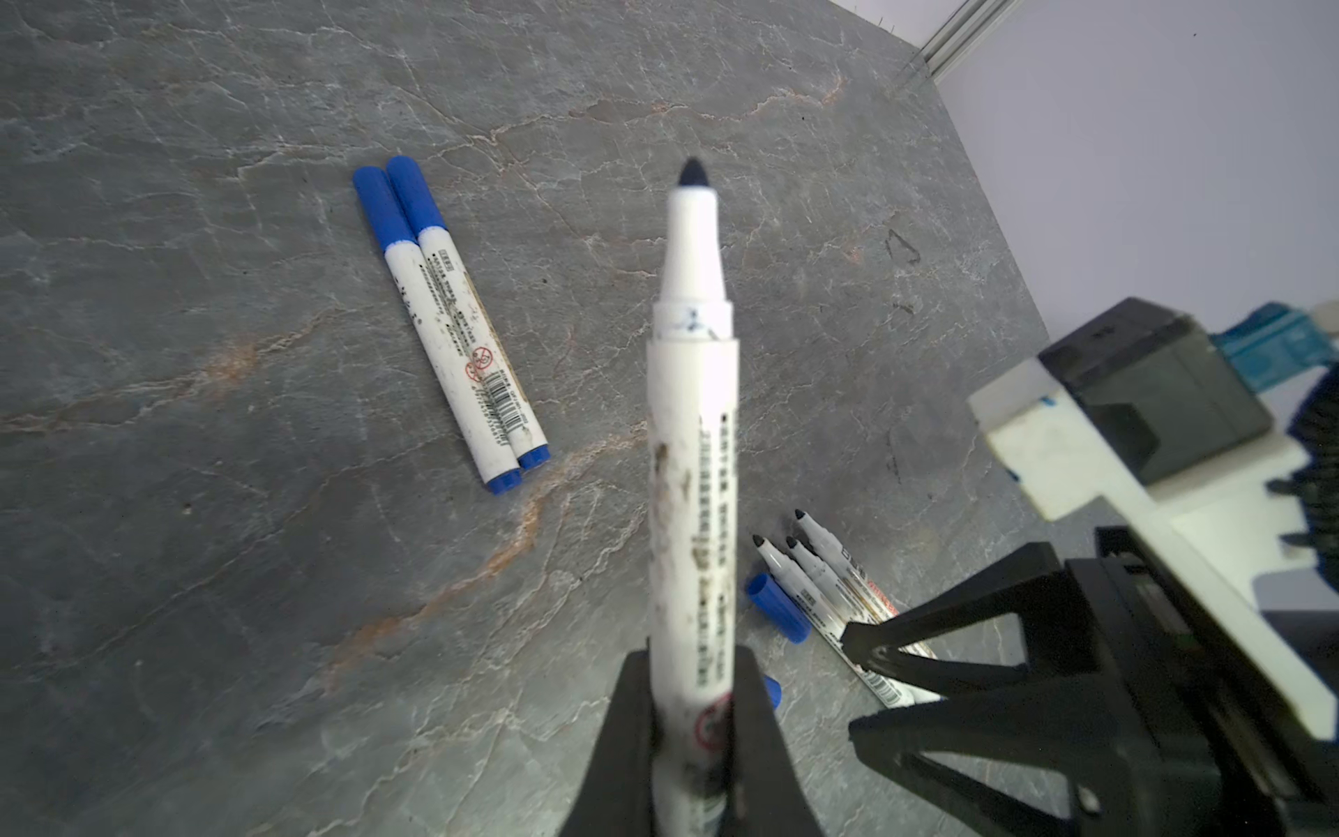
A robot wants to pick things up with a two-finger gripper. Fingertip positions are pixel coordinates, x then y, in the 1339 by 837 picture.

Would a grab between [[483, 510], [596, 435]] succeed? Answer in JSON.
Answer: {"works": false, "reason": "off_balance"}

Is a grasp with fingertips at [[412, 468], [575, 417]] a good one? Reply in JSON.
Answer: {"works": false, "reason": "off_balance"}

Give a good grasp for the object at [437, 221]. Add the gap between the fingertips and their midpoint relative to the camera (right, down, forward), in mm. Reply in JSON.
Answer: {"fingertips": [[384, 340], [504, 310]], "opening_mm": 49, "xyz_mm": [-97, -34, 199]}

